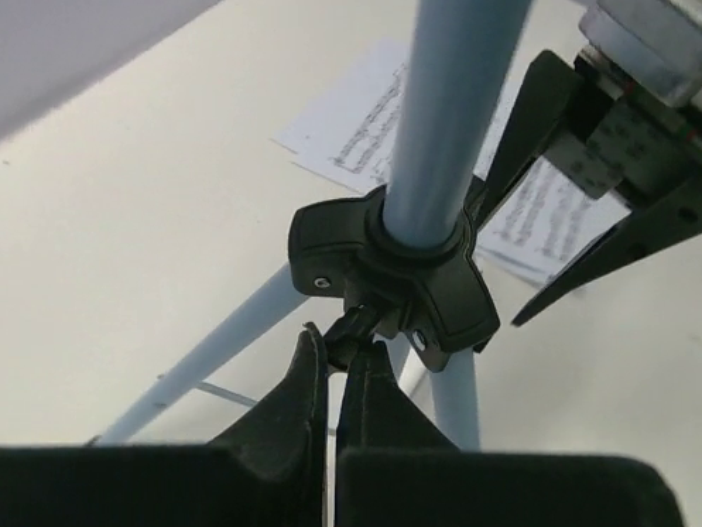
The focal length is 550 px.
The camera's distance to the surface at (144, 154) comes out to fifty-three centimetres.
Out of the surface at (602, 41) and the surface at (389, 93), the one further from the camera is the surface at (389, 93).
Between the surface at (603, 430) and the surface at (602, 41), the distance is thirty-three centimetres.
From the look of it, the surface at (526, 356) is forty-four centimetres from the camera.
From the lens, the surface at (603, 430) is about forty-one centimetres away.
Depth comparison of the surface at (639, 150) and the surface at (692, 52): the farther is the surface at (639, 150).
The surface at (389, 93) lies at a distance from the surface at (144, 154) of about twenty-six centimetres.
